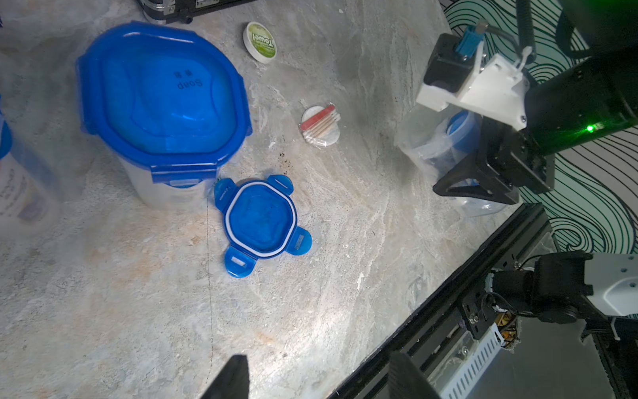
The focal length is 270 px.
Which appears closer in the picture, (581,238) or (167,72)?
(167,72)

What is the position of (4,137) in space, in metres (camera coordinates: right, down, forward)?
(-0.155, -0.028, 0.131)

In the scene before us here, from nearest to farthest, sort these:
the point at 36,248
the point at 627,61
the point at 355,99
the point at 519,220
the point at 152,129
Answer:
the point at 152,129
the point at 627,61
the point at 36,248
the point at 355,99
the point at 519,220

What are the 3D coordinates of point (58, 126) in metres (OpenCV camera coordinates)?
(-0.236, -0.062, 0.242)

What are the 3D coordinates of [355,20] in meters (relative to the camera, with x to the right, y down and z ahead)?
(0.062, -0.283, 0.465)

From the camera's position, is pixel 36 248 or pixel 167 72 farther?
pixel 36 248

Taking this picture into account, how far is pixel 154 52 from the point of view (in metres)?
0.15

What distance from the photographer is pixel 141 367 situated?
229mm

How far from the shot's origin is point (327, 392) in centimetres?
30.1

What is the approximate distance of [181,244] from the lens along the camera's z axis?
0.27 metres

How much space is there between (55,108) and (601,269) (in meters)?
0.63

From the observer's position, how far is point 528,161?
237mm

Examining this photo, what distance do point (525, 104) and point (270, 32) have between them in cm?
31.4

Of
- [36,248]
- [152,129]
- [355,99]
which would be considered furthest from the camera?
[355,99]

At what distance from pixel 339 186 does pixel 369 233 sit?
0.08 metres

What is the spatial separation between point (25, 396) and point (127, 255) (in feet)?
0.38

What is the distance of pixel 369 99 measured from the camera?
438 millimetres

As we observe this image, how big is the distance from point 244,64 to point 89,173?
0.680 feet

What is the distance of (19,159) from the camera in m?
0.15

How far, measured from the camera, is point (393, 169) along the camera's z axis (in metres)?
0.43

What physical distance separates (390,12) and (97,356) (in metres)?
0.63

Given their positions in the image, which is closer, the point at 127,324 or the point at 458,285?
the point at 127,324

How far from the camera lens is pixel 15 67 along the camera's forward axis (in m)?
0.24
